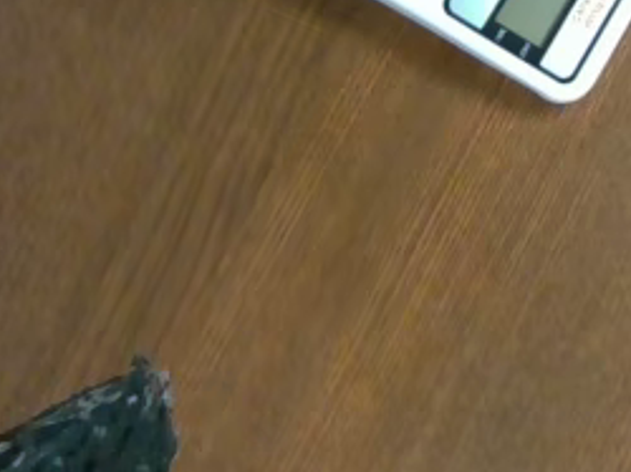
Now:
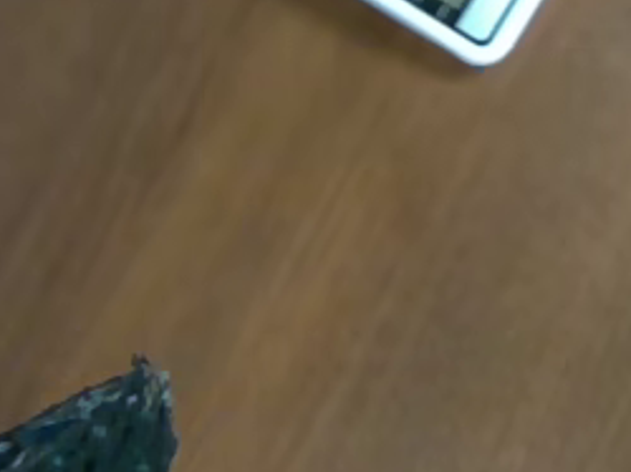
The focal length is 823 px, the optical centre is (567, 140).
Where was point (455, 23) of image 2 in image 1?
[538, 61]
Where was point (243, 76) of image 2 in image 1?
[323, 117]
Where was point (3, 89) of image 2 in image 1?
[88, 133]
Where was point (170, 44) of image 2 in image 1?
[250, 85]
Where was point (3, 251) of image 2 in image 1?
[89, 295]
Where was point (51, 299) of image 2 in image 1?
[136, 343]
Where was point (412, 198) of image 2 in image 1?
[495, 238]
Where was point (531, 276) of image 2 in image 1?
[617, 317]
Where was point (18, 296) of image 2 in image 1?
[104, 341]
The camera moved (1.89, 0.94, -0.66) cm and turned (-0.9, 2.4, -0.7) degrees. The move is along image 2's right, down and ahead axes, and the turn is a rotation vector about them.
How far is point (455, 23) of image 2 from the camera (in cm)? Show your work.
Match in image 1: (538, 61)
Lens distortion: small
With the camera's turn undone = (538, 61) rotated by (0.9, -2.4, 0.7) degrees = (504, 47)
Disparity in x = 504 - 455 = 49 px
Pixels from centre = 504 - 567 = -63 px
Depth = (focal length · move right - pixels from centre · move ahead) / disparity = (823 · 1.89 - (-63) · (-0.66)) / 49 = (1555.47 - 41.58) / 49 = 1513.89 / 49 = 30.9 cm
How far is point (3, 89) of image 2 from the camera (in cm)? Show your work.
Match in image 1: (88, 133)
Lens distortion: too large to triangulate
Estimated depth ≈ 30.7 cm
